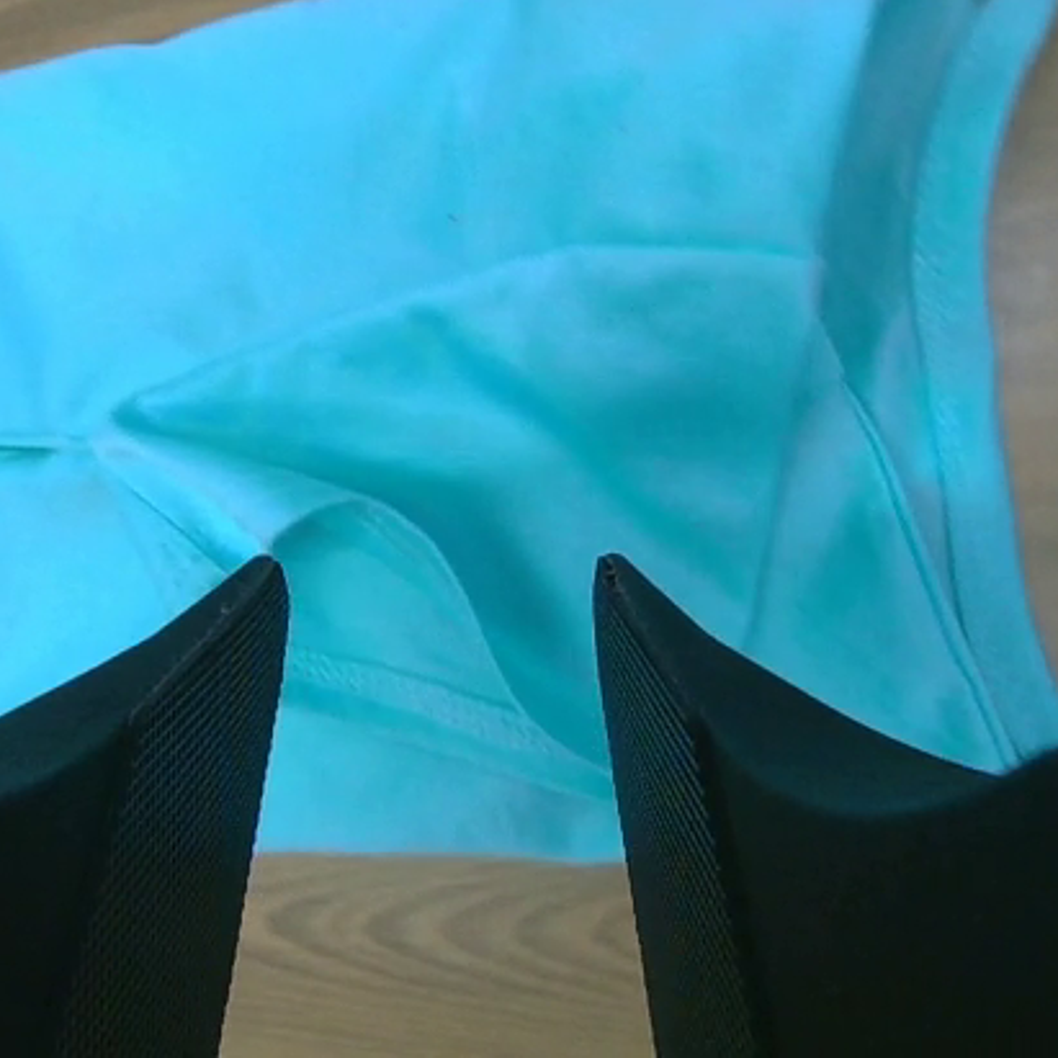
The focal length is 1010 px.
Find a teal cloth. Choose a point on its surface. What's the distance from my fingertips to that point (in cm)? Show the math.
Where the fingertips would meet: at (434, 579), depth: about 14.9 cm
Teal cloth: at (444, 284), depth: about 22.9 cm
Ahead = object depth - fingertip depth = 22.9 - 14.9 = 8.0 cm
Right of the fingertips: about -0.1 cm
Down from the fingertips: about -5.6 cm
Total distance = sqrt(ahead^2 + right^2 + down^2) = sqrt(8.0^2 + (-0.1)^2 + (-5.6)^2) = 9.8 cm
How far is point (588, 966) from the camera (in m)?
0.25
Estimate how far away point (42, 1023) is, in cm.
7.0
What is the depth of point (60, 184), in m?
0.28
